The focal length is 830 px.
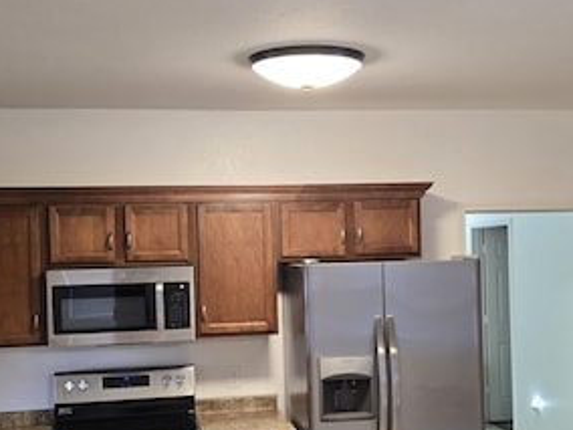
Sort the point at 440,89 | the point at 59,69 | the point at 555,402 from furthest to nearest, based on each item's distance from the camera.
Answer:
the point at 555,402
the point at 440,89
the point at 59,69

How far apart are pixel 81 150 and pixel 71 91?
522 millimetres

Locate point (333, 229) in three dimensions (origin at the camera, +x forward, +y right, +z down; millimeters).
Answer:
(4325, 247, 77)

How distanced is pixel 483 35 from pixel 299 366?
5.98 ft

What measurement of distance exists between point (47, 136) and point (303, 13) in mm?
2131

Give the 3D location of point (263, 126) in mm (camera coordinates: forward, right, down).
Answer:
(4612, -125, -480)

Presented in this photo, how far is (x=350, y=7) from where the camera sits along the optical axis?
2698mm

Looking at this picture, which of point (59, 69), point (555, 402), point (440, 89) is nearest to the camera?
point (59, 69)

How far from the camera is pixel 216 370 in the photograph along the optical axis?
446 cm

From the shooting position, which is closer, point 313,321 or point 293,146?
point 313,321

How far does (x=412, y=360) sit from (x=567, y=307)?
113 inches

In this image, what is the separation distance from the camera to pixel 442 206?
477 centimetres

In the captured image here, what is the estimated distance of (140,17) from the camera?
279 cm

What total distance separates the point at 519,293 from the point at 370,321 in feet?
12.4

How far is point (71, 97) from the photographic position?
13.6ft

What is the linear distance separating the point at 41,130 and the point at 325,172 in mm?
1530

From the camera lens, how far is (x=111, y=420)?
13.7ft

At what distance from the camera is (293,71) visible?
10.6 ft

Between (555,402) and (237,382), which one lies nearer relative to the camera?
(237,382)

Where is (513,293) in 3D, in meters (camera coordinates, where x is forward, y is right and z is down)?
(7.44, 2.05, 0.71)

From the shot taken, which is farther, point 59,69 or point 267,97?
point 267,97

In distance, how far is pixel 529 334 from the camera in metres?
7.13

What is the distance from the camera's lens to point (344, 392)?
3.92 meters
